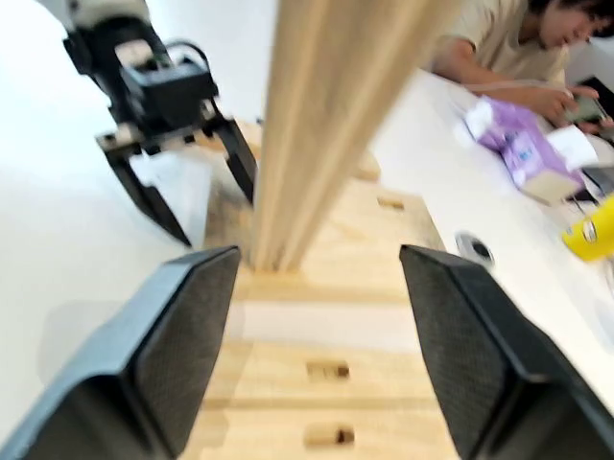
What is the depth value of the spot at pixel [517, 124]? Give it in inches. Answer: ~22.0 inches
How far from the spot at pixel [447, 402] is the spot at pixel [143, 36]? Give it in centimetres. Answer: ~25.0 centimetres
